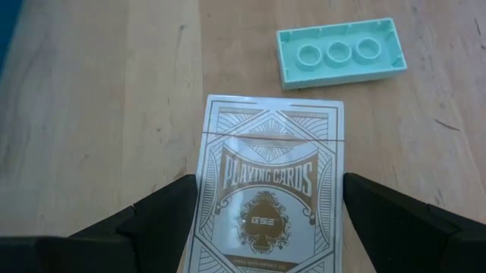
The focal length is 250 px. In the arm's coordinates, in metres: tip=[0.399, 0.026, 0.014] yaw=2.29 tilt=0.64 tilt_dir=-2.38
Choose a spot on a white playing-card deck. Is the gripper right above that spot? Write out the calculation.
White playing-card deck: at (267, 189)
Where the gripper would land: (267, 182)
Error right in the picture ≈ 0.000 m
Error up in the picture ≈ -0.003 m
Picture right, in the arm's axes = (cos(yaw), sin(yaw)) = (cos(2.29), sin(2.29)) = (-0.659, 0.752)
Picture up, in the arm's axes = (-sin(yaw), cos(yaw)) = (-0.752, -0.659)
Move = error right * picture right + error up * picture up = 0.000 * (-0.659, 0.752) + (-0.003) * (-0.752, -0.659) = (0.002, 0.002) m
Goal = tip + move = (0.399, 0.026) + (0.002, 0.002) = (0.401, 0.028) m
Distance to move = sqrt(0.002^2 + 0.002^2) = 0.003 m
Lined up (within 0.02 m)? 0.003 < 0.02, so yes
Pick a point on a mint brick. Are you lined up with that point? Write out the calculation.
Mint brick: at (342, 52)
Where the gripper would land: (267, 182)
Error right in the picture ≈ 0.043 m
Error up in the picture ≈ 0.071 m
Picture right, in the arm's axes = (cos(yaw), sin(yaw)) = (cos(2.29), sin(2.29)) = (-0.659, 0.752)
Picture up, in the arm's axes = (-sin(yaw), cos(yaw)) = (-0.752, -0.659)
Move = error right * picture right + error up * picture up = 0.043 * (-0.659, 0.752) + 0.071 * (-0.752, -0.659) = (-0.082, -0.014) m
Goal = tip + move = (0.399, 0.026) + (-0.082, -0.014) = (0.317, 0.012) m
Distance to move = sqrt((-0.082)^2 + (-0.014)^2) = 0.083 m
Lined up (within 0.02 m)? 0.083 >= 0.02, so no
